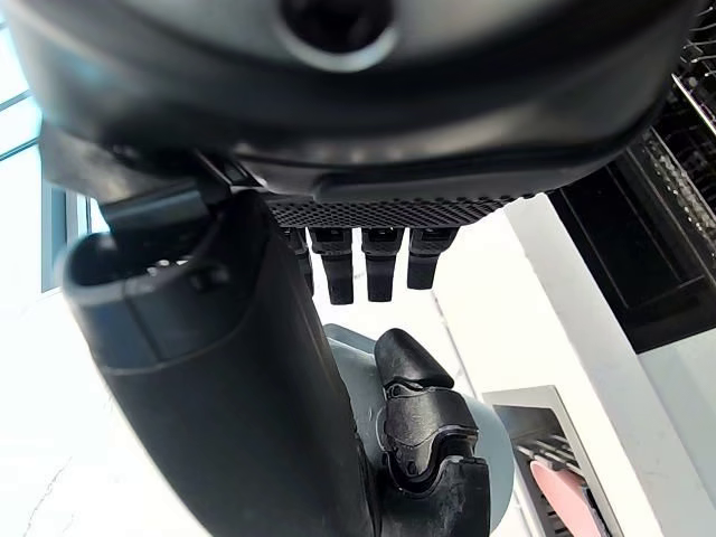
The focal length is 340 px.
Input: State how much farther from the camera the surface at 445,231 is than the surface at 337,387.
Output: The surface at 445,231 sits 4.8 cm further back.
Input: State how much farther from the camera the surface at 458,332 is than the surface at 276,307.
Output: The surface at 458,332 sits 46.8 cm further back.
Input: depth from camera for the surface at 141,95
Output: Depth: 4.2 cm.
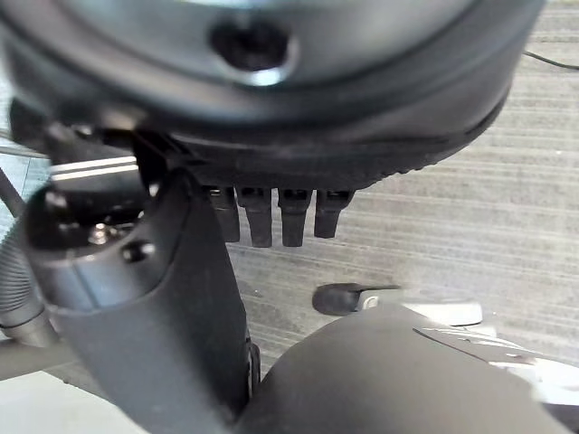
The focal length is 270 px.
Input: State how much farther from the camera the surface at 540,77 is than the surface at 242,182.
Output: The surface at 540,77 sits 45.1 cm further back.
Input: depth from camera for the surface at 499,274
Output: Depth: 53.4 cm.
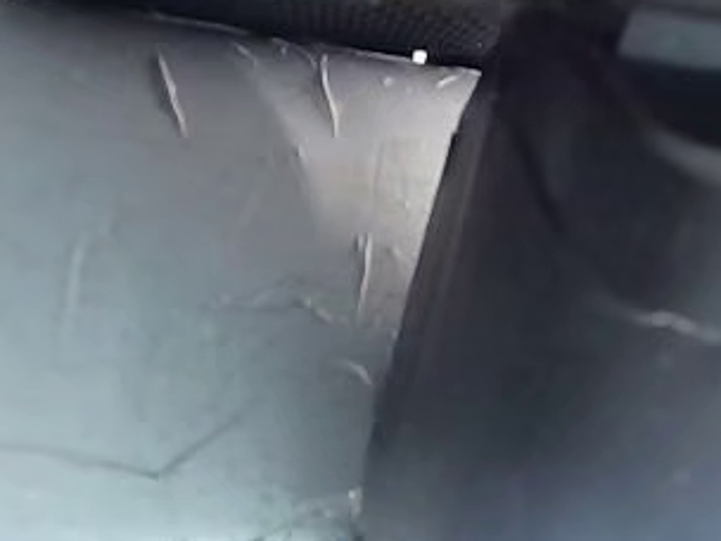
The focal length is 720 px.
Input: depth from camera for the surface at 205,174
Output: Depth: 7.4 cm.
